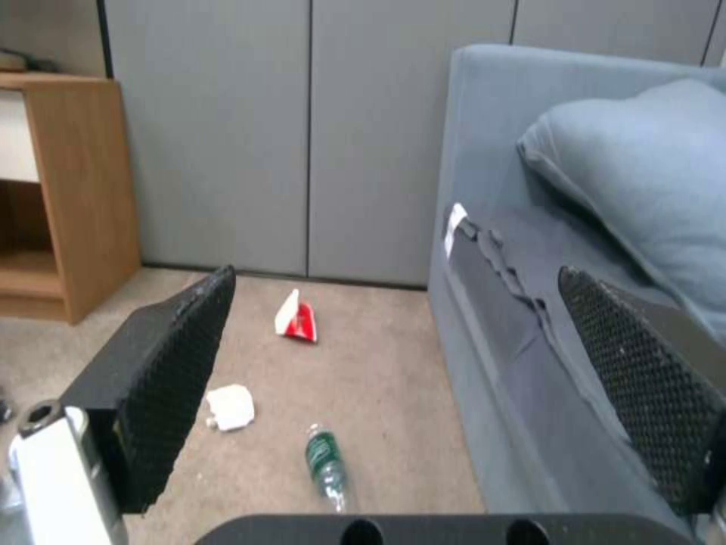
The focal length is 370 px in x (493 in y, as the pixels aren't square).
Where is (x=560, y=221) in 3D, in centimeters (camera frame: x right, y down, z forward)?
(41.6, -7.8, 76.9)

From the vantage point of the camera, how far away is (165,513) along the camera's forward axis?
56.2 centimetres

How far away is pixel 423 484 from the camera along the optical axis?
2.072 feet

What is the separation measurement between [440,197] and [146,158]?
932 mm

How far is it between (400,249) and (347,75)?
43.6 cm

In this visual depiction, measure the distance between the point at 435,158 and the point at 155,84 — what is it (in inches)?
34.05

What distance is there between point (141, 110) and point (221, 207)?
31.5cm

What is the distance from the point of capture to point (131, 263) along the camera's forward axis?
117.2cm

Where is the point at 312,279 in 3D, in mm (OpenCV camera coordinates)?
(-174, 22, 1256)

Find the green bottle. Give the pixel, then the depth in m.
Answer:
[326,463], 0.598 m

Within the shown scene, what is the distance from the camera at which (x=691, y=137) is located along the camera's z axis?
509mm

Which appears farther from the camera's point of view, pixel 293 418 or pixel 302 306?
pixel 302 306

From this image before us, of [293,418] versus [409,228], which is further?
[409,228]

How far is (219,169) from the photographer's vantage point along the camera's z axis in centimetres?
116.7

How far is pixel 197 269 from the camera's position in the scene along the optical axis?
1282 millimetres

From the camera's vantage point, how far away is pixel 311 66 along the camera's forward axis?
3.470 ft

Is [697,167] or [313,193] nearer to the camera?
[697,167]

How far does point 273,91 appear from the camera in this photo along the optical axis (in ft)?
3.560
